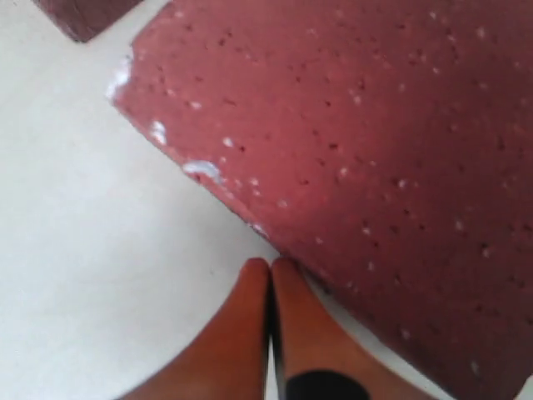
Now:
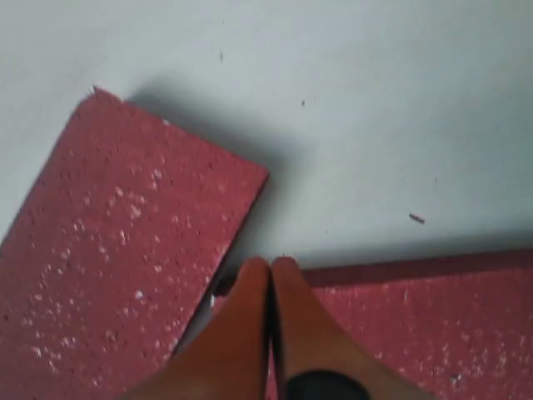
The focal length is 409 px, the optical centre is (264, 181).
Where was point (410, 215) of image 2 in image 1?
out of view
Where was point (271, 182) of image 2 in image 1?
out of view
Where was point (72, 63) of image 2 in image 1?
out of view
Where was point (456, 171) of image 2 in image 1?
out of view
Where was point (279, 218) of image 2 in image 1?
out of view
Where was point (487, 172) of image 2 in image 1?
out of view
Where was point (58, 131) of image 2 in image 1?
out of view
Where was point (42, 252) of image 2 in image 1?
out of view
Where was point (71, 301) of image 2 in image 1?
out of view
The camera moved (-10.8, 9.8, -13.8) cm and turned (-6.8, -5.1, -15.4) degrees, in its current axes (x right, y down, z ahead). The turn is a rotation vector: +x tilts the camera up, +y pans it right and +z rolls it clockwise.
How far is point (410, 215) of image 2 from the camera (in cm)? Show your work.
Match in image 1: out of view, so can't triangulate
Depth: about 28.1 cm
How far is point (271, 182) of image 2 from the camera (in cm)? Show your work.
Match in image 1: out of view, so can't triangulate
Depth: about 28.2 cm
